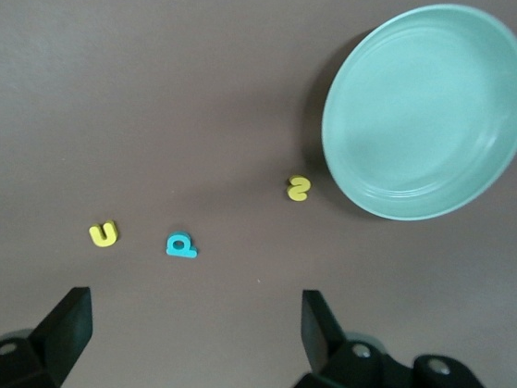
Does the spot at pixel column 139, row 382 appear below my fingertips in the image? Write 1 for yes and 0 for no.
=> 1.
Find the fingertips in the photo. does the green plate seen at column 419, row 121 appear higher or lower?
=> In the photo, the green plate seen at column 419, row 121 appears higher than the fingertips.
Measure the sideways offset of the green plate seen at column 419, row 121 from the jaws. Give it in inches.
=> The lateral move that lines the hand up with the green plate seen at column 419, row 121 is 8.0 inches to the right.
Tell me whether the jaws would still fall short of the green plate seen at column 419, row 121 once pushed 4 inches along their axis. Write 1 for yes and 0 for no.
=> 1
